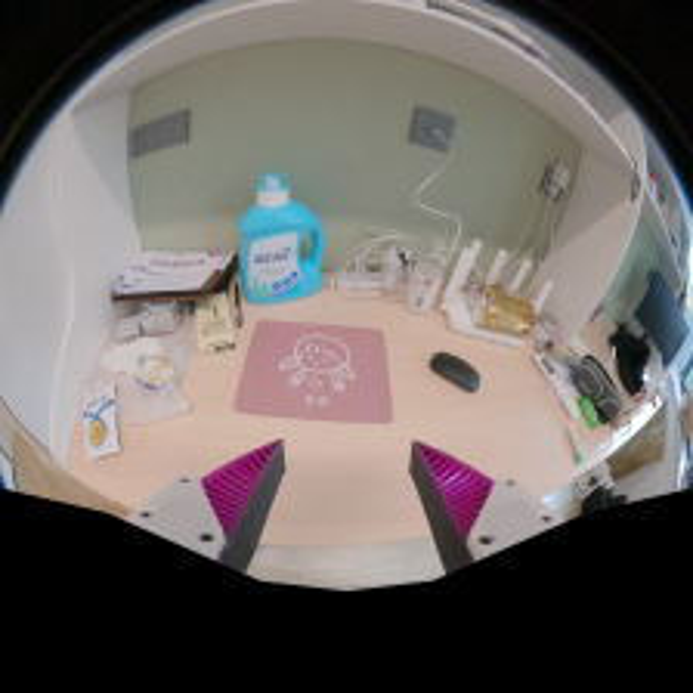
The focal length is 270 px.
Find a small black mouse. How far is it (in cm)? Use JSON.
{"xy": [456, 369], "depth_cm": 48.5}
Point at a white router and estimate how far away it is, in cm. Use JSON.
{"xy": [468, 314], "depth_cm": 58.9}
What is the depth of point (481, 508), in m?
0.078
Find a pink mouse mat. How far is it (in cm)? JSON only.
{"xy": [310, 369], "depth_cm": 47.6}
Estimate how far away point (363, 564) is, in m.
0.846
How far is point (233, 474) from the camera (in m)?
0.106
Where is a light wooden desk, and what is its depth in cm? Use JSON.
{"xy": [357, 443], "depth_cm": 39.5}
